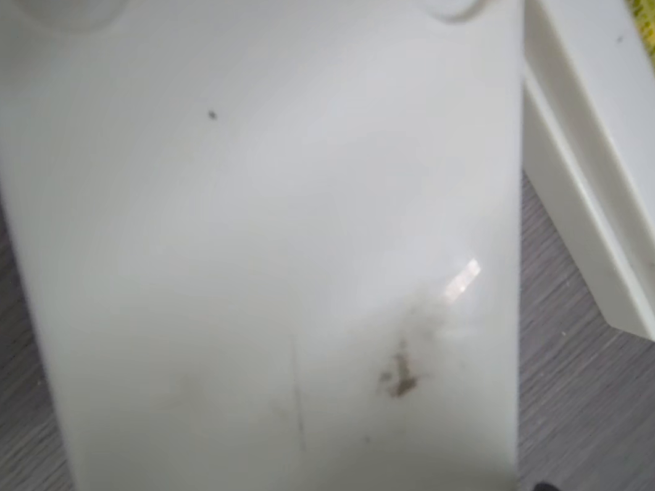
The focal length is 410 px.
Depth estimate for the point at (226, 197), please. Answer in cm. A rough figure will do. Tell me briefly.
The camera is separated from the point at (226, 197) by 6 cm.
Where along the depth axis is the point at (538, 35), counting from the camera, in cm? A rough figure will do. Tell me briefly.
The range from the camera to the point at (538, 35) is 11 cm.
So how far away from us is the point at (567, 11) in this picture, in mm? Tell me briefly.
The point at (567, 11) lies at roughly 104 mm from the camera.
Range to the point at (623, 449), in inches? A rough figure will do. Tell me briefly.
The z-distance from the camera to the point at (623, 449) is 7 in.
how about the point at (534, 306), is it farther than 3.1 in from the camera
yes
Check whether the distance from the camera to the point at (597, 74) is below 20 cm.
yes
